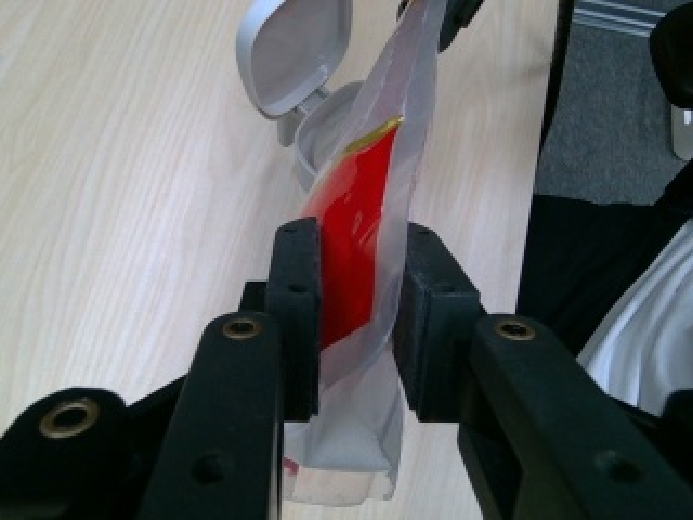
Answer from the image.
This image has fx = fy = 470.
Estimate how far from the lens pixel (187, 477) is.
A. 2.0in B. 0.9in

A.

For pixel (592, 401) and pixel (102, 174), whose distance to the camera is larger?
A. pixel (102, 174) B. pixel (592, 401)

A.

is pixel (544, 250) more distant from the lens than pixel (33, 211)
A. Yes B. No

A.

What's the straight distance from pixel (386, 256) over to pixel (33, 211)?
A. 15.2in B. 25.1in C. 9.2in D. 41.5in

A.

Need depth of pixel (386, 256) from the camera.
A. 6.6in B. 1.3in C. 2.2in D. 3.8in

D.

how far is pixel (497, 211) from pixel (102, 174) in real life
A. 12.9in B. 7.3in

A.

